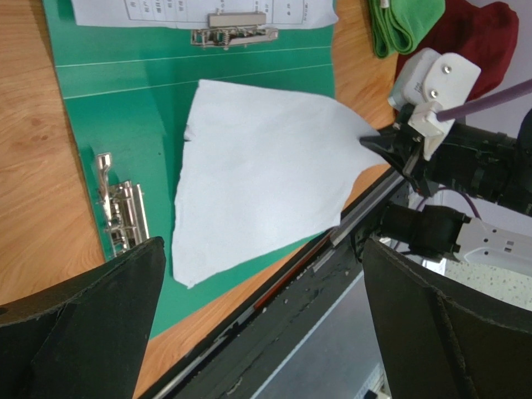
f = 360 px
The sideways correction needed to align the end effector with the metal spring clip at <234, 29> is 30 mm left.
Measured at the fingertips, my distance to the green folder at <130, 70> is 202 mm.
The approach depth from the fingertips to the metal spring clip at <234, 29> is about 255 mm.
